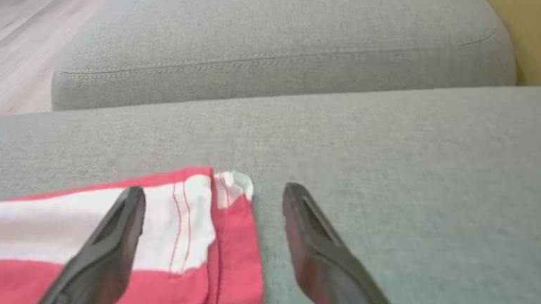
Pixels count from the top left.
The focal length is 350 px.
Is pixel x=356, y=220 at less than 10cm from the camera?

No.

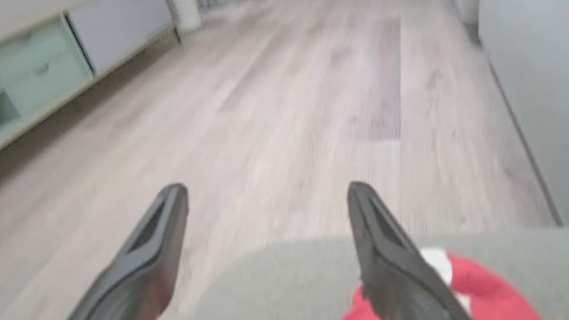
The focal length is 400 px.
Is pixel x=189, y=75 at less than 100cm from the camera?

No.

